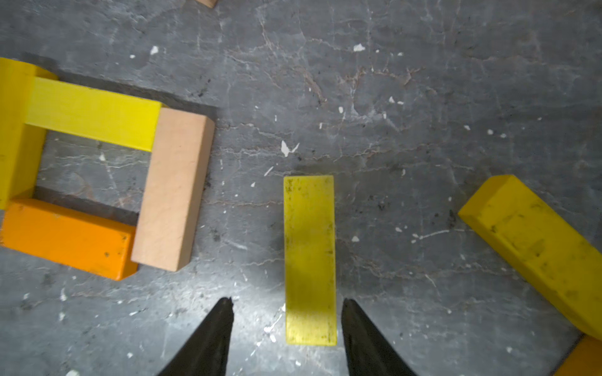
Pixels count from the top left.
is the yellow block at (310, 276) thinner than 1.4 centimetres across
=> no
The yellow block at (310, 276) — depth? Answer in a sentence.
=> The yellow block at (310, 276) sits about 12.0 centimetres away.
